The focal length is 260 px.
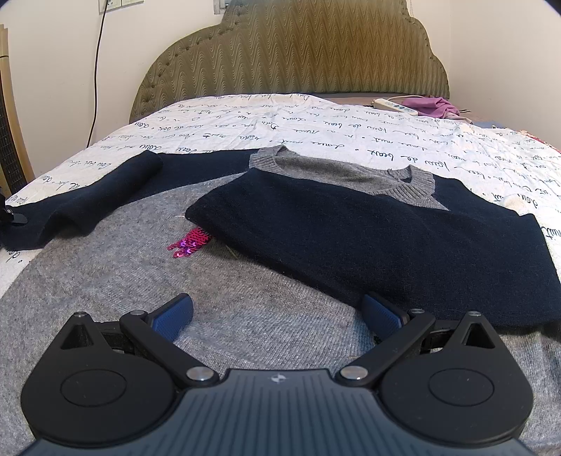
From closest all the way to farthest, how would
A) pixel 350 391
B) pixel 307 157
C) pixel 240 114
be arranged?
pixel 350 391 → pixel 307 157 → pixel 240 114

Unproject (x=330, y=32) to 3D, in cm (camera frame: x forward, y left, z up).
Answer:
(89.6, -23.7, 89.2)

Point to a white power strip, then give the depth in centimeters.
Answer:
(394, 105), 77.8 centimeters

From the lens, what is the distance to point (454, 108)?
73.8cm

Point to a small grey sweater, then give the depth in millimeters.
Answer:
(116, 267), 152 millimeters

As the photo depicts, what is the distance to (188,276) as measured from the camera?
0.148 metres

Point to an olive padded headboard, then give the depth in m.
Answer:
(288,60), 0.897 m

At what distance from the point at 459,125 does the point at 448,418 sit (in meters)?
0.657

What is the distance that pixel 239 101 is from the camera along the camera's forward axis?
0.619m

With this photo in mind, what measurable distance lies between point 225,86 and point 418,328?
99.8 cm

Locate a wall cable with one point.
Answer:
(96, 70)

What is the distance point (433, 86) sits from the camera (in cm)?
137.5

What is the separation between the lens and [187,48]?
0.709 metres

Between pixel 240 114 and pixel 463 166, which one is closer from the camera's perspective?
pixel 463 166

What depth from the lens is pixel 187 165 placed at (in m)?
0.286

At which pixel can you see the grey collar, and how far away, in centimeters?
[410, 186], 23.1 centimeters

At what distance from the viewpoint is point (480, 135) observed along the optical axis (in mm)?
461

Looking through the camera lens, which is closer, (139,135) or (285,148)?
(285,148)

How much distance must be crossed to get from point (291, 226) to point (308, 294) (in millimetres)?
42

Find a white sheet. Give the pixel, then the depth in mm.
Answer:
[316, 133], 389 mm

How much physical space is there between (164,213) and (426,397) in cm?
21.2

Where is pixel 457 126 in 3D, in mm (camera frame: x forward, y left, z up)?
(473, -423, 252)

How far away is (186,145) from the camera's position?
14.23 inches
